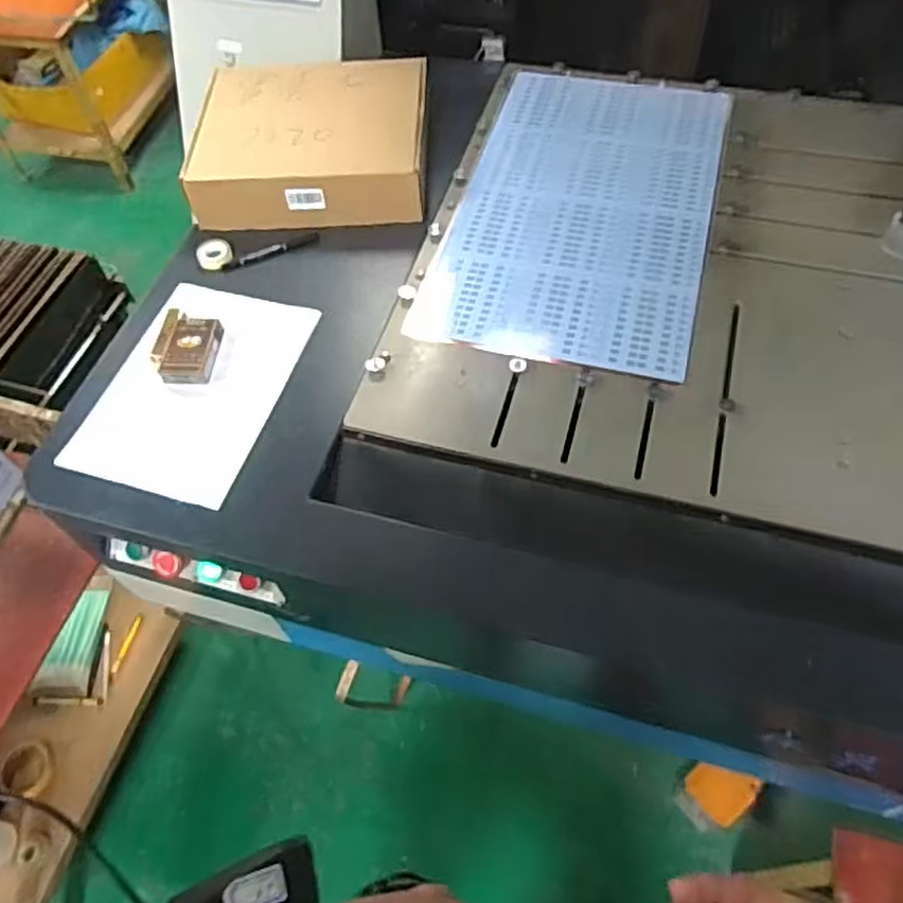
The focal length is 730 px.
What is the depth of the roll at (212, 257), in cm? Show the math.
Edges: (195, 255), (233, 255)
Physical span ≈ 5.3 cm
Span in the image = 233 − 195 = 38 px
Depth = focal length × physical span / span in the image = 730 × 5.3 / 38 = 101.8 cm
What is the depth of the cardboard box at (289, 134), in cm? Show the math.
Edges: (185, 154), (426, 142)
Physical span ≈ 35.2 cm
Span in the image = √((426 − 185)² + (154 − 142)²) = 241 px
Depth = focal length × physical span / span in the image = 730 × 35.2 / 241 = 106.6 cm
